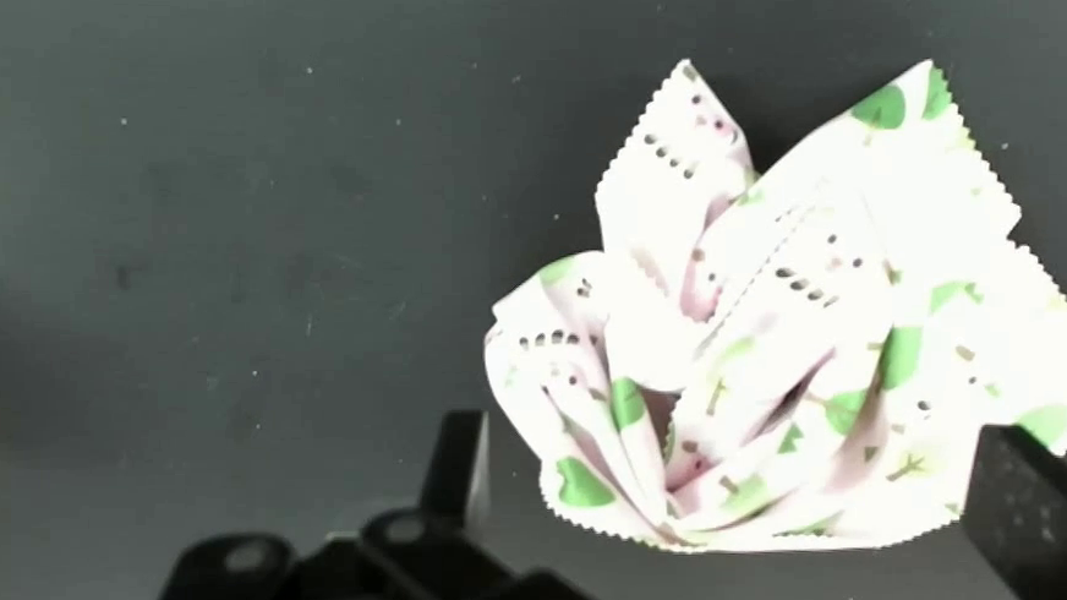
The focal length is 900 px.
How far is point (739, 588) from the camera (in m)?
0.30
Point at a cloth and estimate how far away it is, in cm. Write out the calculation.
Position in the image: (758, 364)
Edge pixels: (540, 460), (998, 181)
Size in pixels = √((998 - 540)² + (460 - 181)²) = 536 px
True size ≈ 13.8 cm
Depth = focal length · true size / size in pixels = 900 · 13.8 / 536 = 23.2 cm
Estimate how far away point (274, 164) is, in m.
0.27
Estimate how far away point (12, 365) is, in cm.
32.5
